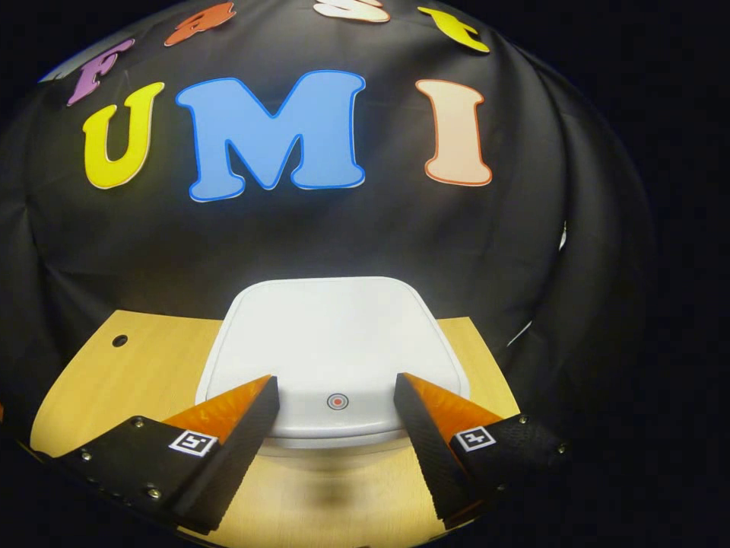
| distance from camera to the spot at (464, 391) | 16.0 cm |
| range to the white desktop garbage bin near (335, 346) | 19.5 cm |
| deeper object, the small round button near (338, 401) vs the spot at (441, 133) | The spot at (441, 133) |
| sensor-to-spot at (236, 198) distance | 39.2 cm |
| camera depth of the spot at (472, 300) | 62.7 cm |
| 3D distance between the white desktop garbage bin near (335, 346) and the small round button near (338, 401) | 5.8 cm |
